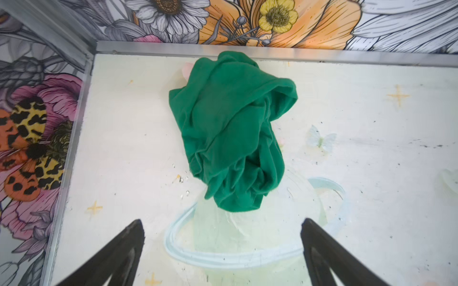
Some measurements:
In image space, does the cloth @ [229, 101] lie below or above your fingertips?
The cloth @ [229, 101] appears above the fingertips in the photo.
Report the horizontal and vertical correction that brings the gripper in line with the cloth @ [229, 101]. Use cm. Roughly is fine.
Right: 1 centimeter; up: 4 centimeters.
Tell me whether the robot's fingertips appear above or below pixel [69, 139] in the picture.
The robot's fingertips appear below pixel [69, 139] in the picture.
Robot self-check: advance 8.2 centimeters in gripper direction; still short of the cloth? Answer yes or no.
Yes.
